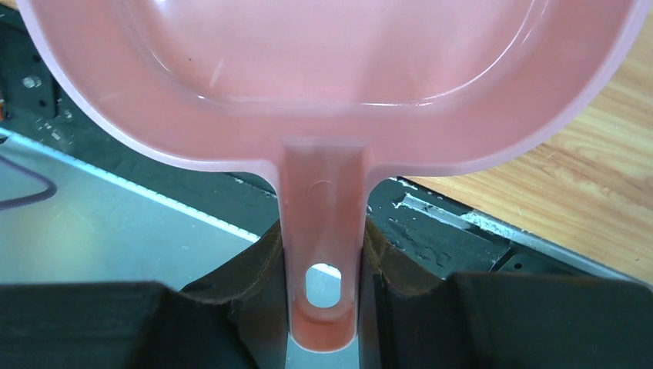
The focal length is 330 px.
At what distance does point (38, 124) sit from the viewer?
1.000ft

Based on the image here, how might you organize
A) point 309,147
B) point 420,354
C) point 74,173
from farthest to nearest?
point 74,173, point 309,147, point 420,354

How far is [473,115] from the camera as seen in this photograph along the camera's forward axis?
12.4 centimetres

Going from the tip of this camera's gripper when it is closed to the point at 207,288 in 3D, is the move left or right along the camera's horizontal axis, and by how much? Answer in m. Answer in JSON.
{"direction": "left", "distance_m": 0.019}

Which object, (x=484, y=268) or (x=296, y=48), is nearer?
(x=296, y=48)

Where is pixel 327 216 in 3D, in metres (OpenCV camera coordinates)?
(0.002, 0.012, 0.114)

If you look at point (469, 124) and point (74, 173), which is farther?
point (74, 173)

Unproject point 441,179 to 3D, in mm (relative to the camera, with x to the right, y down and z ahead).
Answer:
(94, -3, 263)

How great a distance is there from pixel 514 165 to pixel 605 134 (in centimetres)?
5.8

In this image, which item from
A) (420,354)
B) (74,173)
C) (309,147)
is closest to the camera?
(420,354)

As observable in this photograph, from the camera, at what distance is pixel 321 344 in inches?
4.70

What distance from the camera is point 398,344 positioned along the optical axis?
0.066m

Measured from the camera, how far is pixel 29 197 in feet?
1.184

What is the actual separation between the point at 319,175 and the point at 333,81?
42 mm

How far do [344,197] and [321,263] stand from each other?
24 millimetres

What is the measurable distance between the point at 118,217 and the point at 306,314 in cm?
31.5

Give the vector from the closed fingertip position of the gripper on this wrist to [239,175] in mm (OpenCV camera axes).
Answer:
(-68, -24, 143)

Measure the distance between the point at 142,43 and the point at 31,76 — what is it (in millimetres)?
233

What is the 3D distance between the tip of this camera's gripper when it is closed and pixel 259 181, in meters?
0.152

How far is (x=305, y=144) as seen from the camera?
0.114 meters

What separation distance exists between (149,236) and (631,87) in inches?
16.85

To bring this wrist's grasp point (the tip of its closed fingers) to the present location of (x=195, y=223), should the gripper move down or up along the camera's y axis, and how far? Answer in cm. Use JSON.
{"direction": "down", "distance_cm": 2.3}

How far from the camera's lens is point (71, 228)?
376 mm

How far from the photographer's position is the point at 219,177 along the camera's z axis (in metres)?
0.297

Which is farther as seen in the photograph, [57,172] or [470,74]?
[57,172]

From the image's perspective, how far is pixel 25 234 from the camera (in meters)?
0.398

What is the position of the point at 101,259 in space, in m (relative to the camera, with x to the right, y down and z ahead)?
(-0.268, 0.093, 0.395)
